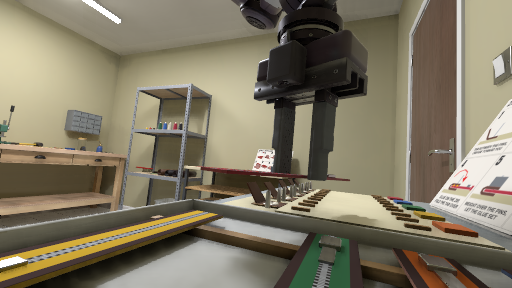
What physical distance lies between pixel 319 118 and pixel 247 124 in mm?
2674

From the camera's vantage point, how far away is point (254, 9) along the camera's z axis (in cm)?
49.4

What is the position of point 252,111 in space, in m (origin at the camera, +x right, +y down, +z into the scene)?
(-0.045, -0.413, 2.866)

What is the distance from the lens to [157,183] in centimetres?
330.2

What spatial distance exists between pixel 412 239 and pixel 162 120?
3614mm

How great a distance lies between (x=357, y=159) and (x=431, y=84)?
116.1 centimetres

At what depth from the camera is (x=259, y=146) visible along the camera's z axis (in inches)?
109.10

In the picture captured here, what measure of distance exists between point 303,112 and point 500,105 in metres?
1.96

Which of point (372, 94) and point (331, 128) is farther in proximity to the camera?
point (372, 94)

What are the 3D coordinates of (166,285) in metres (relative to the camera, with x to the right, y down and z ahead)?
(-0.040, 0.064, 0.101)

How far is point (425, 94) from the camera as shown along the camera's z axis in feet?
4.57

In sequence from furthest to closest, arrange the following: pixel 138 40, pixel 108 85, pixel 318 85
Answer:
pixel 108 85 > pixel 138 40 > pixel 318 85

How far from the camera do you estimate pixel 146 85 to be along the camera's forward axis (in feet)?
11.94

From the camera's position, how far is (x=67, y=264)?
0.306ft

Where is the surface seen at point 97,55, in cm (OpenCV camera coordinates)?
(-253.5, -141.6, 360.7)

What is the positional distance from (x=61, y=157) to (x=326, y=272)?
3.55 meters

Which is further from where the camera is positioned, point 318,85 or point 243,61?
point 243,61

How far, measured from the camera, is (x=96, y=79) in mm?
3609

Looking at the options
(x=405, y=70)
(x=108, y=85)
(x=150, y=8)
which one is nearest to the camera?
(x=405, y=70)

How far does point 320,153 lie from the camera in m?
0.21

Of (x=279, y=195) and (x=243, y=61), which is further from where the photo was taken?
(x=243, y=61)

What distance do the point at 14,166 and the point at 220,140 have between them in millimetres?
2524

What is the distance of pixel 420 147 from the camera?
4.727 feet
